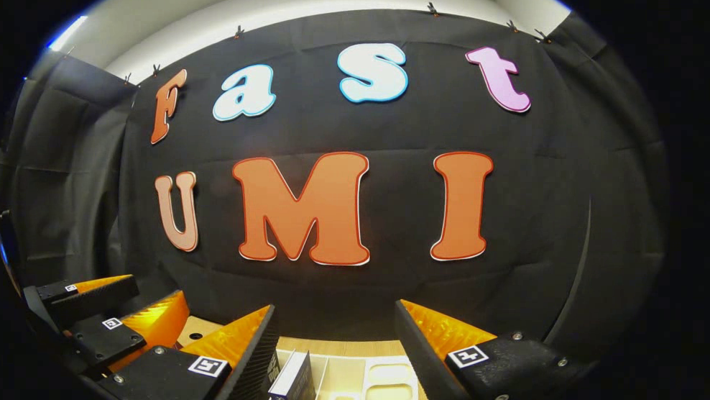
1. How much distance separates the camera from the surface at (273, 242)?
Somewhere near 0.552m.
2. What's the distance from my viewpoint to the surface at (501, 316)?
It's roughly 0.557m from the lens.
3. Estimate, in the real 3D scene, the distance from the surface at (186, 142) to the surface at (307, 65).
Roughly 0.477m.
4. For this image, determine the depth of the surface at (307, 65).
Estimated at 0.558m.
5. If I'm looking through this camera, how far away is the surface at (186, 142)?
The depth is 0.588m.
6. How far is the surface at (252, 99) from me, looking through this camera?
Approximately 0.574m.
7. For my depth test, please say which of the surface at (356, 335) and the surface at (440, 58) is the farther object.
Farther: the surface at (356, 335)
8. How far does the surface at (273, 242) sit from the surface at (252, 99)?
approx 0.473m
